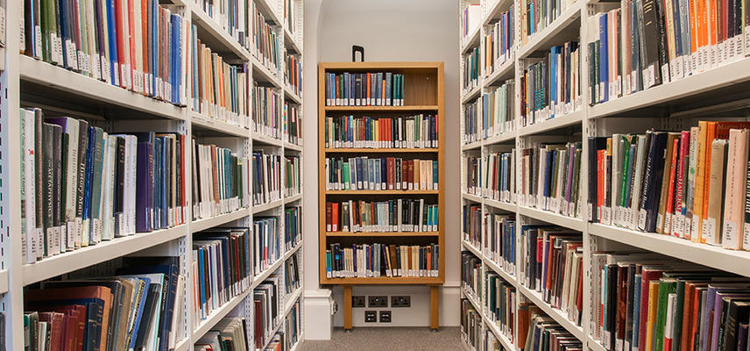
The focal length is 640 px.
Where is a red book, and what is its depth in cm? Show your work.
Location: (671, 188)
Endpoints: (667, 233), (675, 138)
Span in pixels = sqrt((675 - 667)^2 + (233 - 138)^2) = 95 px
Real span: about 21.9 cm
Distance from the camera = focal length * real span / span in pixels = 640 * 21.9 / 95 = 147.5 cm
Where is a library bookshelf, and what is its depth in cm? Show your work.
Location: (413, 104)
Endpoints: (350, 328), (389, 62)
Span in pixels = sqrt((389 - 350)^2 + (328 - 62)^2) = 269 px
Real span: about 180.5 cm
Distance from the camera = focal length * real span / span in pixels = 640 * 180.5 / 269 = 429.4 cm
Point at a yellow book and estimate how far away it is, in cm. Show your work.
Location: (699, 185)
Endpoints: (696, 241), (703, 121)
Span in pixels = sqrt((703 - 696)^2 + (241 - 121)^2) = 120 px
Real span: about 25.5 cm
Distance from the camera = focal length * real span / span in pixels = 640 * 25.5 / 120 = 136.0 cm
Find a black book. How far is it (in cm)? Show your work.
Location: (653, 180)
Endpoints: (647, 231), (659, 132)
Span in pixels = sqrt((659 - 647)^2 + (231 - 132)^2) = 100 px
Real span: about 23.5 cm
Distance from the camera = focal length * real span / span in pixels = 640 * 23.5 / 100 = 150.4 cm
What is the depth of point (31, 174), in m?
1.159
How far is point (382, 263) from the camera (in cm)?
411.0
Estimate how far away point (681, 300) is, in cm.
141.7
